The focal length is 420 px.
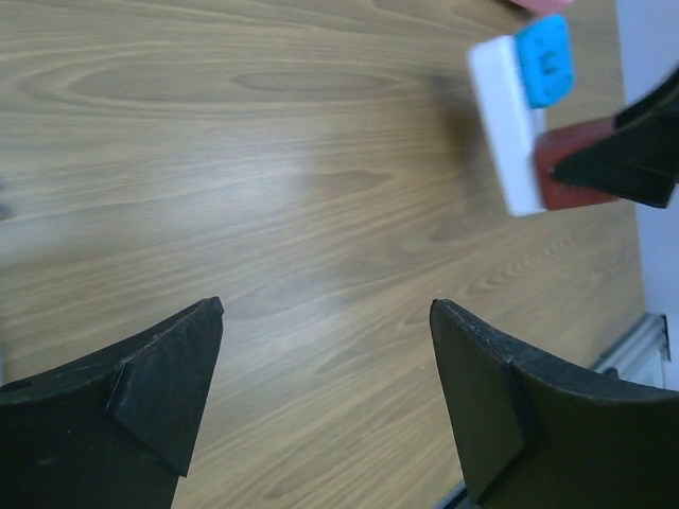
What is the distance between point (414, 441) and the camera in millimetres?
376

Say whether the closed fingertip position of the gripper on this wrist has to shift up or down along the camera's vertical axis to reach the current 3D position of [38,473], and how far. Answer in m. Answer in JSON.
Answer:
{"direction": "down", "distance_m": 0.016}

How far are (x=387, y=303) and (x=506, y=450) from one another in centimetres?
27.1

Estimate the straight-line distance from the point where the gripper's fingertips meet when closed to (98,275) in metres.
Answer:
0.151

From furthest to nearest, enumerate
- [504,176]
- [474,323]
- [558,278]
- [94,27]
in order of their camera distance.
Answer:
[558,278], [504,176], [94,27], [474,323]

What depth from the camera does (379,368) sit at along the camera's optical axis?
0.351 meters

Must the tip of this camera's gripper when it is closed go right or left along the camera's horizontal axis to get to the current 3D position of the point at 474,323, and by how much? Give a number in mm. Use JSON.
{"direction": "right", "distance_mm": 43}

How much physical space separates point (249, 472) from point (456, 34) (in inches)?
17.10

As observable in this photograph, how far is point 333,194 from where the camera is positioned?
1.060ft

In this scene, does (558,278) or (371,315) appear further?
(558,278)

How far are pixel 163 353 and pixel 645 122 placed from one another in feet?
1.037

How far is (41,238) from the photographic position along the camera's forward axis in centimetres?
21.2

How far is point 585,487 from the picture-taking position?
0.062 metres

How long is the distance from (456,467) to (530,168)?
0.970 ft

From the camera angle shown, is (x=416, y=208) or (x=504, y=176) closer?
(x=504, y=176)

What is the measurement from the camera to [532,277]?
1.638 feet

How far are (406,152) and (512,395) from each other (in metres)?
0.316

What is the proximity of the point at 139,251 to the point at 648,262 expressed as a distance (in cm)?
82.6

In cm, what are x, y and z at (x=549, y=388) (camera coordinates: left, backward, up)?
(-3.5, -6.9, -2.1)

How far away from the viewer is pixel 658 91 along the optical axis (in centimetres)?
31.5

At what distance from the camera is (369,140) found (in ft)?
1.132

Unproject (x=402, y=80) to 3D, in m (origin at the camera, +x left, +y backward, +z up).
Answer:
(-0.054, -0.369, 0.161)

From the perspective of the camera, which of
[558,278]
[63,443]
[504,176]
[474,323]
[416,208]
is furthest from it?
[558,278]

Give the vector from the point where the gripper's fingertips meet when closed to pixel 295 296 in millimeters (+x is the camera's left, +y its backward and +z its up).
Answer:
(28, -153, -10)

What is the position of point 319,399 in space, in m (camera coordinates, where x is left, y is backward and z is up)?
(0.017, -0.315, -0.105)

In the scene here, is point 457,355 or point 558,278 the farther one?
point 558,278

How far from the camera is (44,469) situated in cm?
6.3
